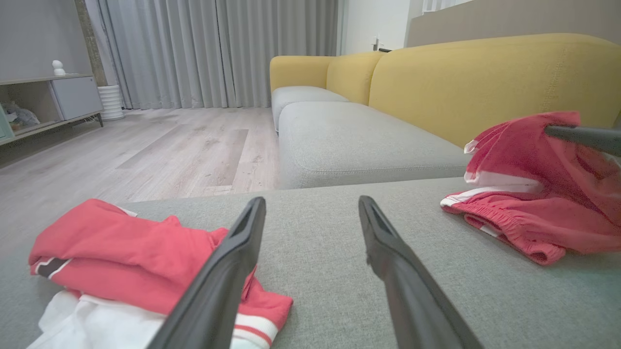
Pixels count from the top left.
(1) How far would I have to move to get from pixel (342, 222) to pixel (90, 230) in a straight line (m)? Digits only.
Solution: 0.26
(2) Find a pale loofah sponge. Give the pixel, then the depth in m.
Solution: no pale loofah sponge visible
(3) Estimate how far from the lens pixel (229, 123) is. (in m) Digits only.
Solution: 2.44
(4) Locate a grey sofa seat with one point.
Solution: (349, 140)
